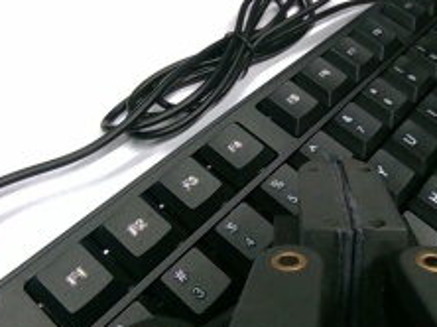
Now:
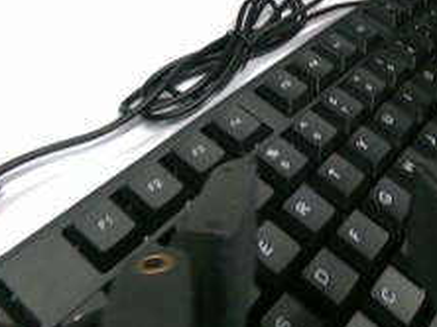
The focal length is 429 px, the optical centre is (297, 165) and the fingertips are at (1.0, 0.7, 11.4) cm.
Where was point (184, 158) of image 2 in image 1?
[173, 191]
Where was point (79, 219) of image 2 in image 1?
[45, 271]
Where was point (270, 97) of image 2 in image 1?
[275, 114]
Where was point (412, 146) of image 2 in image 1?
out of view
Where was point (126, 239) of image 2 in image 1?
[102, 295]
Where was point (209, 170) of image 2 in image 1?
[203, 205]
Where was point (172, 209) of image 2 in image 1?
[156, 257]
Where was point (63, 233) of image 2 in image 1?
[26, 288]
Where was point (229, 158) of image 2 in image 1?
[226, 190]
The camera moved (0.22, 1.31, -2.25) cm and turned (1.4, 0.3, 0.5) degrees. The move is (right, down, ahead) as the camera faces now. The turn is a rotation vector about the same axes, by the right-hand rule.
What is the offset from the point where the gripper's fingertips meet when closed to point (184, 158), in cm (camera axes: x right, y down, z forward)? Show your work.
Match in image 1: (173, 191)
Lens distortion: small
With the camera's turn undone = (173, 191) rotated by (-1.4, -0.3, -0.5) degrees = (171, 203)
Disparity in y = 203 − 158 = 45 px
Pixels from centre = 203 − 165 = 38 px
Depth = (focal length × move down − pixels from centre × move ahead) ÷ disparity = (429 × 1.31 − 38 × (-2.25)) ÷ 45 = (561.99 − (-85.5)) ÷ 45 = 647.49 ÷ 45 = 14.4 cm
Right of the camera = (x − centre x) × depth ÷ focal length = (184 − 297) × 14.4 ÷ 429 = -3.8 cm
Down from the camera = (y − centre y) × depth ÷ focal length = (158 − 165) × 14.4 ÷ 429 = -0.2 cm
From the fingertips = (right, down, depth) − fingertips = (-3.8, -0.2, 14.4) − (1.0, 0.7, 11.4) = (-4.8, -0.9, 3.0) cm
Between the fingers? no
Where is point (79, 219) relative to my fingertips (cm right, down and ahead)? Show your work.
Match in image 1: (45, 271)
Lens distortion: small
With the camera's turn undone = (45, 271) rotated by (-1.4, -0.3, -0.5) degrees = (41, 285)
Disparity in y = 285 − 219 = 66 px
Pixels from centre = 285 − 165 = 120 px
Depth = (focal length × move down − pixels from centre × move ahead) ÷ disparity = (429 × 1.31 − 120 × (-2.25)) ÷ 66 = (561.99 − (-270)) ÷ 66 = 831.99 ÷ 66 = 12.6 cm
Right of the camera = (x − centre x) × depth ÷ focal length = (79 − 297) × 12.6 ÷ 429 = -6.4 cm
Down from the camera = (y − centre y) × depth ÷ focal length = (219 − 165) × 12.6 ÷ 429 = 1.6 cm
From the fingertips = (right, down, depth) − fingertips = (-6.4, 1.6, 12.6) − (1.0, 0.7, 11.4) = (-7.4, 0.9, 1.2) cm
Between the fingers? no
